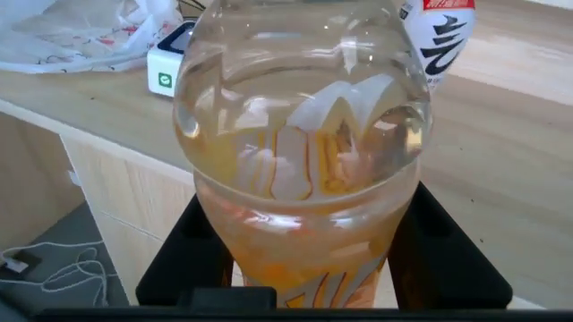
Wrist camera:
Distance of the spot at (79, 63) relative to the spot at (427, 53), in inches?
16.2 in

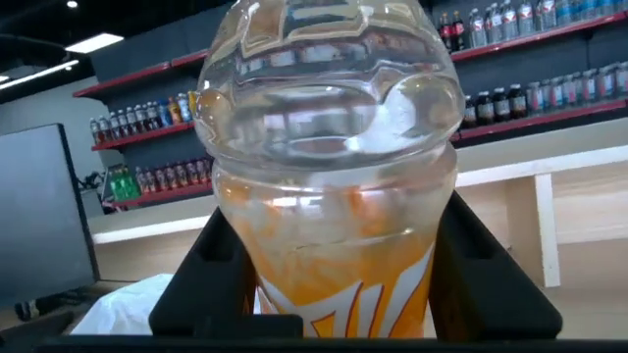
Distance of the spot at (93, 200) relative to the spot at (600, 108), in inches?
132.4 in

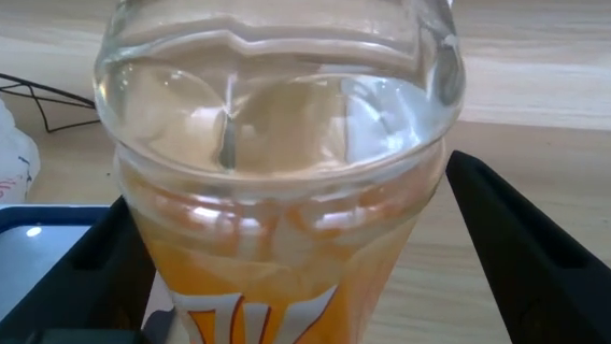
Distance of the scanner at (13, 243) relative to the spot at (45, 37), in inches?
15.4 in

